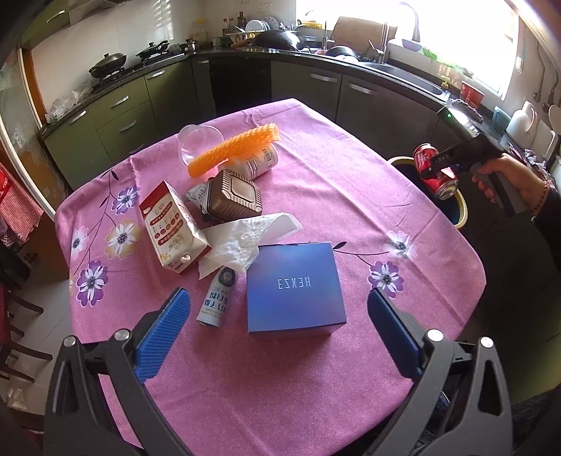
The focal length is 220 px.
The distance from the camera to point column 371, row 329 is 0.194 m.
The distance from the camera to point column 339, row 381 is 0.164 m.
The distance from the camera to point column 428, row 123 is 0.544 m.
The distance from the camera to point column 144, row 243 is 0.253 m.
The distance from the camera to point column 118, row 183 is 0.322 m.
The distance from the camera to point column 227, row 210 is 0.227 m.
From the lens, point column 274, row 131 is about 0.249 m away.
